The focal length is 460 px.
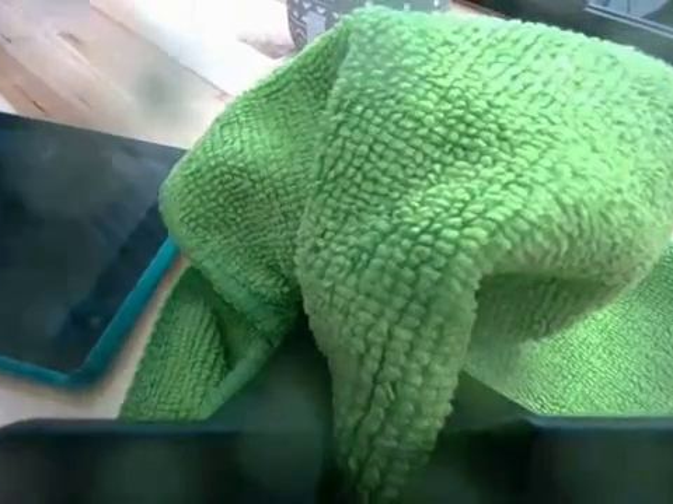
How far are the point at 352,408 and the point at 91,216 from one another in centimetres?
15.7

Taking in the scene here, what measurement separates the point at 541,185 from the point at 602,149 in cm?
1.6

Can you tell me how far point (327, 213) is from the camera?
0.074 meters

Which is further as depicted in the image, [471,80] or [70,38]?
[70,38]

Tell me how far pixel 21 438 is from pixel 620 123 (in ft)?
0.307

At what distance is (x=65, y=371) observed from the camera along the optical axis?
0.136 meters

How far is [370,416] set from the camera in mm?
64

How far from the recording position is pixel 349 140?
0.242 ft

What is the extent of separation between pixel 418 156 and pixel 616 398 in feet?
0.313

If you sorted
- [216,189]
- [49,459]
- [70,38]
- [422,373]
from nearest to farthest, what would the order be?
[49,459], [422,373], [216,189], [70,38]

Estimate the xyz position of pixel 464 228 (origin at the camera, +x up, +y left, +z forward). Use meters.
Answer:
(0.003, -0.018, 0.066)

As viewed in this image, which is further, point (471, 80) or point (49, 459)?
point (471, 80)

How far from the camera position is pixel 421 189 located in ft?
0.235

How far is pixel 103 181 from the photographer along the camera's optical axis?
0.636 ft

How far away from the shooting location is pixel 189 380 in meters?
0.092

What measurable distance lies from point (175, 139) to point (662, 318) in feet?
0.683

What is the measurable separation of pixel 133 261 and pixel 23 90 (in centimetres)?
15.6

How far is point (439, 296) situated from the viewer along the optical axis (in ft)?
0.210

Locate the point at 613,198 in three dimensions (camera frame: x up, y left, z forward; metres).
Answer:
(0.009, -0.044, 0.074)

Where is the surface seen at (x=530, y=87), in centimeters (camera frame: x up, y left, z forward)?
(2.7, -3.2, 7.7)

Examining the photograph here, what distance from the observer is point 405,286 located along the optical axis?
65mm

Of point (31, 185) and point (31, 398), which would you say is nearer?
point (31, 398)

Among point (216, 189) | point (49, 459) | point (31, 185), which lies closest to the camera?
point (49, 459)
